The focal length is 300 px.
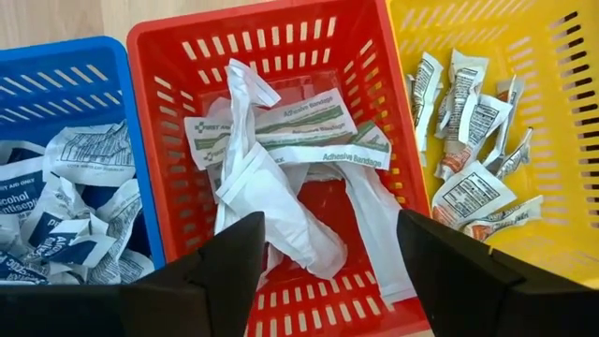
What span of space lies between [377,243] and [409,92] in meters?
0.096

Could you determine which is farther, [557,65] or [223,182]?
[557,65]

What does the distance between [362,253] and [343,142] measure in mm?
71

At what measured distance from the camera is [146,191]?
123 mm

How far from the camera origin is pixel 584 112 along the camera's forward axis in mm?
158

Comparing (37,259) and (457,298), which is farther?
(37,259)

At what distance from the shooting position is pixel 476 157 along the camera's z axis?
18.6 centimetres

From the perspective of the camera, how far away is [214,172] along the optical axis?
0.533ft

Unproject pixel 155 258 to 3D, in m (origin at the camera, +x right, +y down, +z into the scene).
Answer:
(-0.059, 0.036, 0.123)

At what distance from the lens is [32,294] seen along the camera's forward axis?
0.114 ft

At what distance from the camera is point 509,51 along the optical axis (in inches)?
7.42

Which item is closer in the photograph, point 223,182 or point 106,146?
point 223,182

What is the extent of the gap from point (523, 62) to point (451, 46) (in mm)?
44

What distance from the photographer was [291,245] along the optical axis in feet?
0.499

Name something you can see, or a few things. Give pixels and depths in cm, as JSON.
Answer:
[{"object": "blue bin", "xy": [56, 85], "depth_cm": 14.3}, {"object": "red bin", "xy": [169, 56], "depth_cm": 14.3}, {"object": "yellow bin", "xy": [562, 140], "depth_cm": 17.1}]

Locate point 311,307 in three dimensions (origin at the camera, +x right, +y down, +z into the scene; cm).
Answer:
(0.6, 6.9, 15.3)

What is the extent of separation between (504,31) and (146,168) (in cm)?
21.1

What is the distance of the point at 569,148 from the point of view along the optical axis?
0.168m
